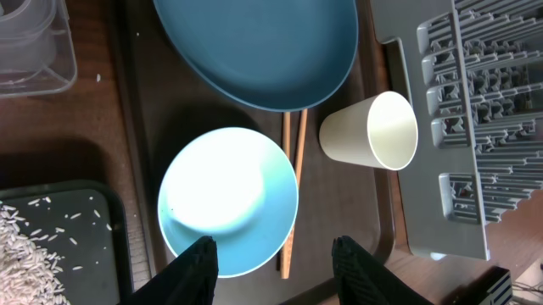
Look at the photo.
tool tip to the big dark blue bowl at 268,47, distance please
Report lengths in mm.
241 mm

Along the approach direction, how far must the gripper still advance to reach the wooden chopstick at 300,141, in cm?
21 cm

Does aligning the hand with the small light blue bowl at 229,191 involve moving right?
No

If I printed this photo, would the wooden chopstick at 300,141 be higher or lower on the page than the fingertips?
Higher

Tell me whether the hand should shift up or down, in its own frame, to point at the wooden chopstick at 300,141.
Down

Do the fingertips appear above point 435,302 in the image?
Yes

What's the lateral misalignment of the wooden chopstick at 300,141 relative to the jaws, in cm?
3 cm right

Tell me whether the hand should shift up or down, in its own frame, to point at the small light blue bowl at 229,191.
Down

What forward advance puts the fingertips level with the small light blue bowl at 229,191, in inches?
6 in

